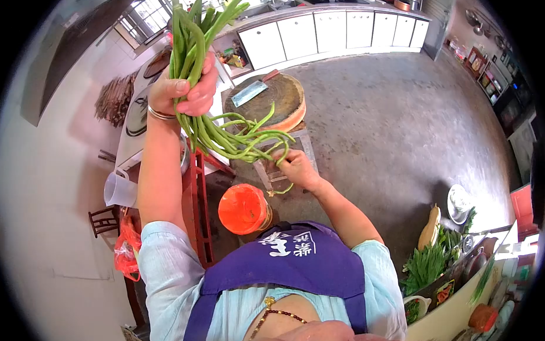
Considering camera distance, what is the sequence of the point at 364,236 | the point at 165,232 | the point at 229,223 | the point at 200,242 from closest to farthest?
the point at 165,232 → the point at 364,236 → the point at 200,242 → the point at 229,223

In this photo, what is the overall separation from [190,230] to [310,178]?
0.674 meters

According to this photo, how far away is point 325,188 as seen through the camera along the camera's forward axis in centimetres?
38.1

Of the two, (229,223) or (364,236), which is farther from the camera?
(229,223)

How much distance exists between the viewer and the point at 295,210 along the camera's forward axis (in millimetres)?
1401

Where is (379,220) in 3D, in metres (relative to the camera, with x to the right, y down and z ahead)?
(0.822, 0.368, 1.177)

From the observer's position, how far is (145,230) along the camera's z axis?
240 mm

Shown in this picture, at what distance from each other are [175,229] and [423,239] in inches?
61.00

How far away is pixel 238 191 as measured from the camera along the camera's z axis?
1157mm

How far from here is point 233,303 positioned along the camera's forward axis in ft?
0.605

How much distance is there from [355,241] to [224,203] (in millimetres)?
961

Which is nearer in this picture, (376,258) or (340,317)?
(340,317)

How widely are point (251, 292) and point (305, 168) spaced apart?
0.268m

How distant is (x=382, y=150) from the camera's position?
53.88 inches

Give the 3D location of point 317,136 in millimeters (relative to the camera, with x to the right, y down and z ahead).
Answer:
(395, -304, 1553)

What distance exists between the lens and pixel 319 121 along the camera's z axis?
5.316 feet

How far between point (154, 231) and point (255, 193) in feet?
2.910

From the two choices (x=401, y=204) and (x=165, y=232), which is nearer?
(x=165, y=232)

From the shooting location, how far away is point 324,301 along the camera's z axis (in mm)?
178

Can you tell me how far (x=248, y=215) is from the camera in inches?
50.83

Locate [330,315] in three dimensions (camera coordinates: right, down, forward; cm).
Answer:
(7.3, 17.6, 16.0)

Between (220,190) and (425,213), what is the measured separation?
1.929 meters

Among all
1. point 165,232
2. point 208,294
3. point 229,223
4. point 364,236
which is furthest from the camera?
point 229,223
